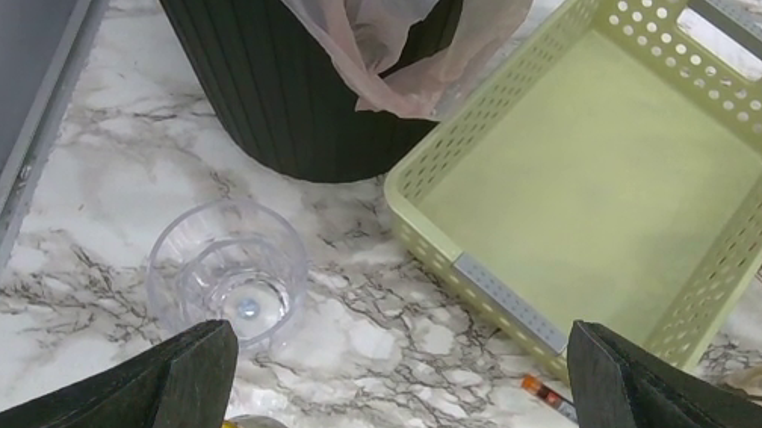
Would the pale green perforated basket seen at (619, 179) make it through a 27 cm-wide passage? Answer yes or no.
yes
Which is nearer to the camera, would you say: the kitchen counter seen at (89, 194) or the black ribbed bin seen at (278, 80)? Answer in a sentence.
The nearer to the camera, of the kitchen counter seen at (89, 194) and the black ribbed bin seen at (278, 80), is the black ribbed bin.
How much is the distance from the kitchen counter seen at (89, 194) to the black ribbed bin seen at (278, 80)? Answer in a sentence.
In the real scene, the kitchen counter seen at (89, 194) and the black ribbed bin seen at (278, 80) are separated by 19.5 cm, point to point.
